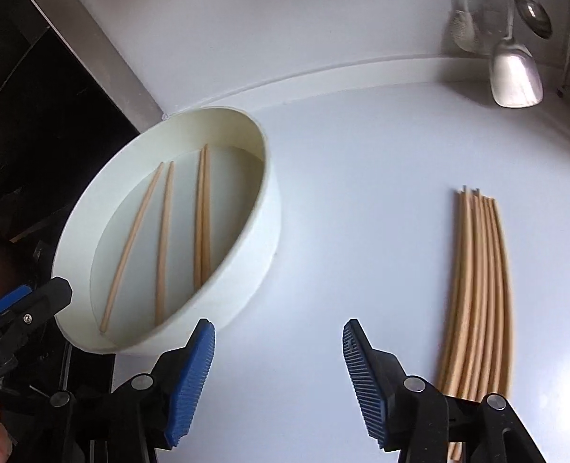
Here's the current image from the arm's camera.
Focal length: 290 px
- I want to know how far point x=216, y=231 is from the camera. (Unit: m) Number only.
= 0.275
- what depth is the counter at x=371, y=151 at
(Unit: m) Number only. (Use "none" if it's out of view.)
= 0.304
